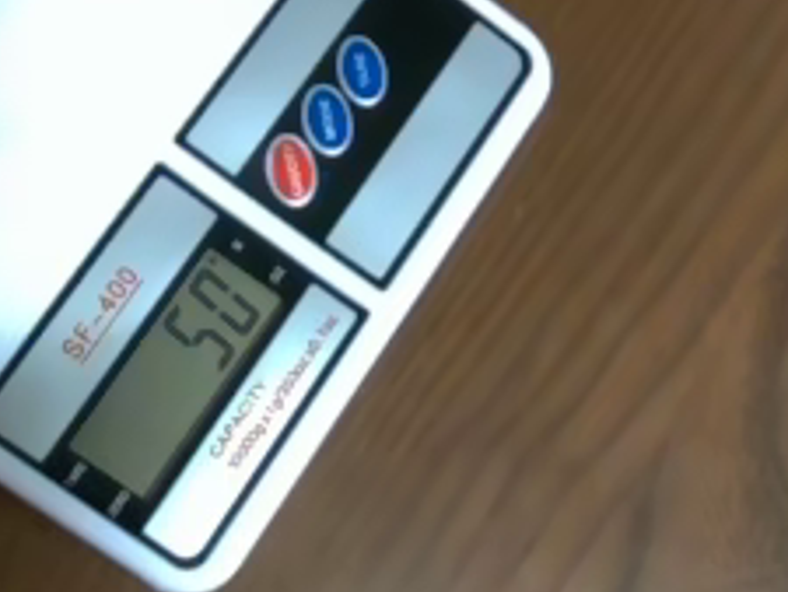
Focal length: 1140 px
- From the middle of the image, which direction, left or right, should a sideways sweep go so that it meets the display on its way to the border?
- Left
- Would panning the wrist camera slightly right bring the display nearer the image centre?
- No
